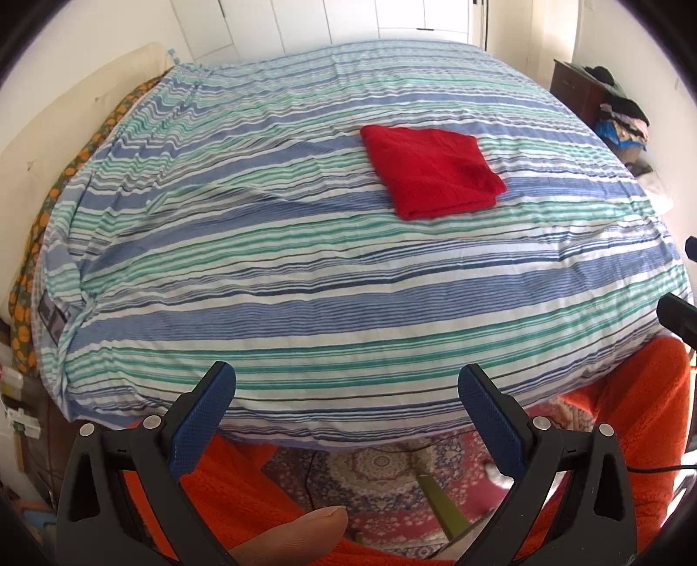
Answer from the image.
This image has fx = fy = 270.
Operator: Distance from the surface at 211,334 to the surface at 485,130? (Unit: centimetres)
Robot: 67.3 centimetres.
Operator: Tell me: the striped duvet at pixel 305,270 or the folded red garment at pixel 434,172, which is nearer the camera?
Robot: The striped duvet.
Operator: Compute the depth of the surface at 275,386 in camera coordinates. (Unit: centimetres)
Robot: 28.7 centimetres.
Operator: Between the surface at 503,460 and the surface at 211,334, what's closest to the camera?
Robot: The surface at 503,460.
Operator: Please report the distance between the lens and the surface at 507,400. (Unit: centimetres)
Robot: 8.3 centimetres.
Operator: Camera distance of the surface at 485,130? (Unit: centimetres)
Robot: 47.7 centimetres.
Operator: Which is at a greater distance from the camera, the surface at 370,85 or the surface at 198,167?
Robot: The surface at 370,85.
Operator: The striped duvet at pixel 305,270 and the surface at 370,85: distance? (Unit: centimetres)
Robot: 67.7 centimetres.
